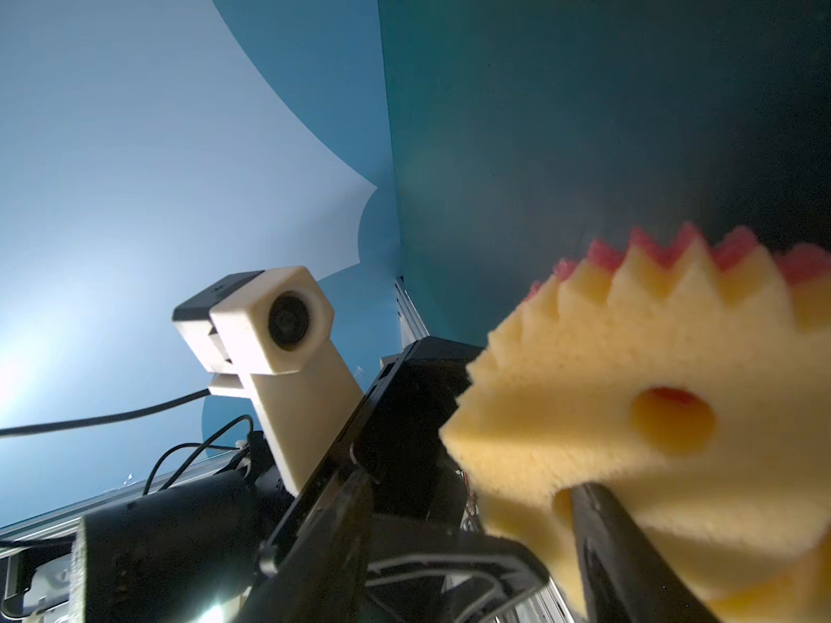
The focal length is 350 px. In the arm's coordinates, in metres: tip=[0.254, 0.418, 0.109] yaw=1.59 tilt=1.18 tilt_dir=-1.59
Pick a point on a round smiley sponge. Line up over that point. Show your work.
Round smiley sponge: pixel (726, 381)
Where the gripper would land: (704, 385)
Offset right in the image ≈ 0.032 m
Offset up in the image ≈ 0.043 m
Image right, in the arm's axes = (cos(yaw), sin(yaw)) = (cos(1.59), sin(1.59)) = (-0.019, 1.000)
Image up, in the arm's axes = (-sin(yaw), cos(yaw)) = (-1.000, -0.019)
Move = offset right × image right + offset up × image up = 0.032 × (-0.019, 1.000) + 0.043 × (-1.000, -0.019) = (-0.044, 0.031) m
Goal = tip + move = (0.254, 0.418) + (-0.044, 0.031) = (0.210, 0.449) m
Length of the move = √((-0.044)² + 0.031²) = 0.054 m
Lined up before the move (within 0.02 m)? 0.054 ≥ 0.02, so no
